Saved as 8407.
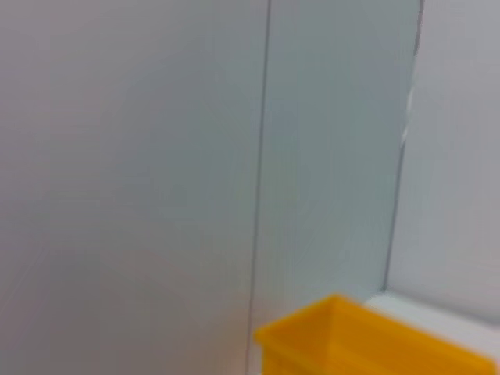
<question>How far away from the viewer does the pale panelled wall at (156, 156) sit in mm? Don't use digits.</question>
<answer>four hundred twenty-four millimetres</answer>
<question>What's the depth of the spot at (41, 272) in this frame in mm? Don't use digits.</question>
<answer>three hundred fifty-nine millimetres</answer>
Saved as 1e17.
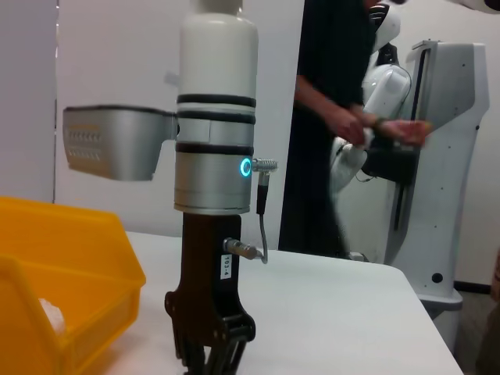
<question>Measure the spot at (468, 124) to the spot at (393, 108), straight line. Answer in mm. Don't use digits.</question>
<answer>three hundred thirty-three millimetres</answer>
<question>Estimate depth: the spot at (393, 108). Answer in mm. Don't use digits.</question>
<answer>one thousand eight hundred fifty-seven millimetres</answer>
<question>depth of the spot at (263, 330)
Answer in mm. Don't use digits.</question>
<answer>five hundred thirteen millimetres</answer>
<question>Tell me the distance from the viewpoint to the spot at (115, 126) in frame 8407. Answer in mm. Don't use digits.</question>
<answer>three hundred eighty-seven millimetres</answer>
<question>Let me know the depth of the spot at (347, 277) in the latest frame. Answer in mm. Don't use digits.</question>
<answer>seven hundred two millimetres</answer>
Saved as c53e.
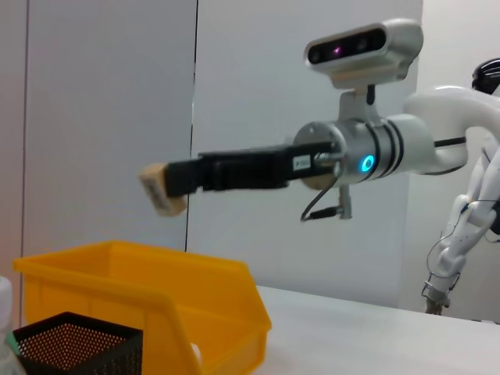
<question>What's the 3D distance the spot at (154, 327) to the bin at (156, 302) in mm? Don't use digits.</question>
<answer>twenty-three millimetres</answer>
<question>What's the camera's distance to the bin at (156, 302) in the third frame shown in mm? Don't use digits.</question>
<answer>three hundred ninety-two millimetres</answer>
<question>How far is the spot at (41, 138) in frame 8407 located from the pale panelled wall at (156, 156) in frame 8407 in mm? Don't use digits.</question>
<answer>one hundred six millimetres</answer>
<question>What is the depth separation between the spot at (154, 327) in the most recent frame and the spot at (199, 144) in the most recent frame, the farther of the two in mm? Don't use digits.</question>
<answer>five hundred twenty-two millimetres</answer>
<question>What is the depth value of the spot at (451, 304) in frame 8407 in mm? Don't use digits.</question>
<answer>eight hundred thirty-four millimetres</answer>
